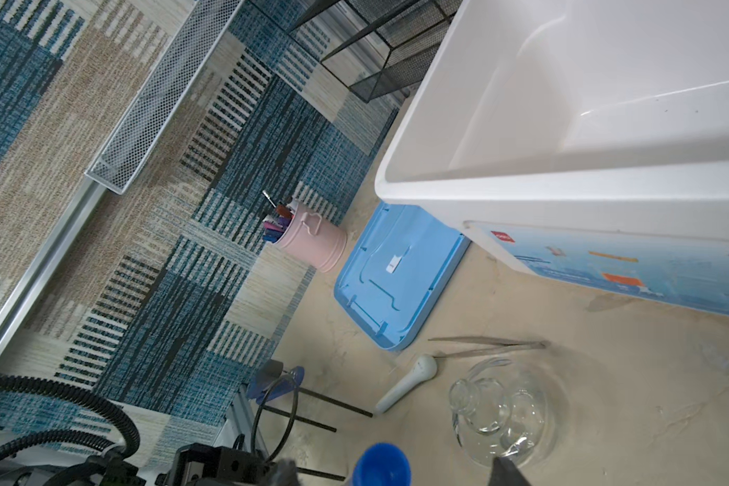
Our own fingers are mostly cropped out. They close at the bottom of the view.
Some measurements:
How much higher or lower than the tool line is the blue cap near (381,484), as seen by the wrist camera, in cm?
down: 0.3 cm

What's the horizontal offset of the blue cap near (381,484) from the tool tip in this view, in cm?
left: 0.2 cm

From this vantage point, how far off is the blue cap near (381,484), in cm?
~9.7 cm

